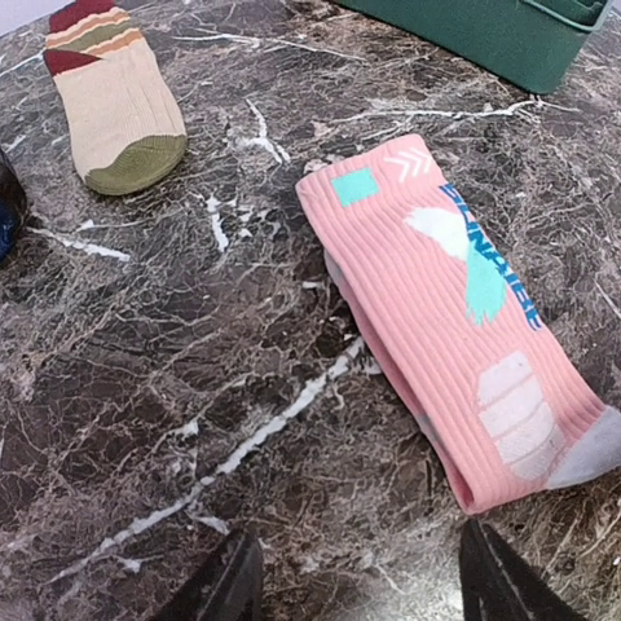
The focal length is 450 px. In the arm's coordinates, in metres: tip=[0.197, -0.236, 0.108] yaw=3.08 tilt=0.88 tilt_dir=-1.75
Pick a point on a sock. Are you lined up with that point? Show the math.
Sock: pixel (127, 132)
Going straight down, the gripper lands at: (327, 529)
Gap right in the image ≈ -0.138 m
Gap up in the image ≈ 0.229 m
Image right, in the arm's axes = (cos(yaw), sin(yaw)) = (cos(3.08), sin(3.08)) = (-0.998, 0.062)
Image up, in the arm's axes = (-sin(yaw), cos(yaw)) = (-0.062, -0.998)
Move = gap right · image right + gap up · image up = -0.138 · (-0.998, 0.062) + 0.229 · (-0.062, -0.998) = (0.124, -0.237) m
Goal = tip + move = (0.197, -0.236) + (0.124, -0.237) = (0.321, -0.473) m
Length of the move = √(0.124² + (-0.237)²) = 0.267 m
Lined up (within 0.02 m)? 0.267 ≥ 0.02, so no
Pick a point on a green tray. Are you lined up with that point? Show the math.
Green tray: pixel (519, 39)
Going straight down, the gripper lands at: (327, 529)
Gap right in the image ≈ 0.141 m
Gap up in the image ≈ 0.326 m
Image right, in the arm's axes = (cos(yaw), sin(yaw)) = (cos(3.08), sin(3.08)) = (-0.998, 0.062)
Image up, in the arm's axes = (-sin(yaw), cos(yaw)) = (-0.062, -0.998)
Move = gap right · image right + gap up · image up = 0.141 · (-0.998, 0.062) + 0.326 · (-0.062, -0.998) = (-0.161, -0.317) m
Goal = tip + move = (0.197, -0.236) + (-0.161, -0.317) = (0.036, -0.553) m
Length of the move = √((-0.161)² + (-0.317)²) = 0.356 m
Lined up (within 0.02 m)? 0.356 ≥ 0.02, so no
